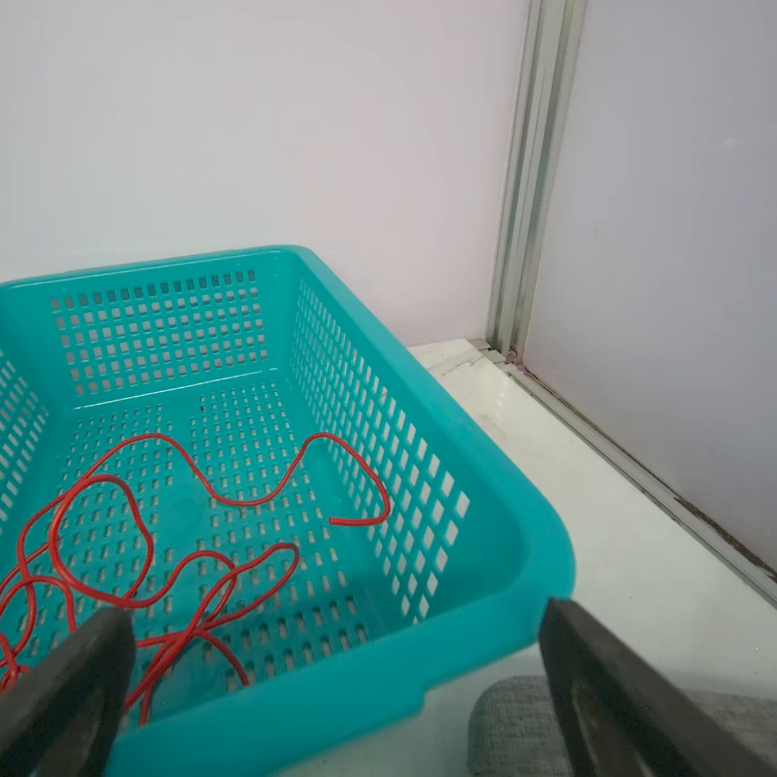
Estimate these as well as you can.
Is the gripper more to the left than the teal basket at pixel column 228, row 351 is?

Nope.

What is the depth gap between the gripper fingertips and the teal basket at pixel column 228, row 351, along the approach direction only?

Roughly 12.0 in ahead of the tips.

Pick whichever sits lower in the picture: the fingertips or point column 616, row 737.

In the picture, point column 616, row 737 appears lower than the fingertips.

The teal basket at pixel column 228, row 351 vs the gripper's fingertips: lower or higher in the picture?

In the picture, the teal basket at pixel column 228, row 351 appears higher than the gripper's fingertips.

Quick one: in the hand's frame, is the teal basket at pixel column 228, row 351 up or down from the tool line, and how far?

Move 2.9 in down.

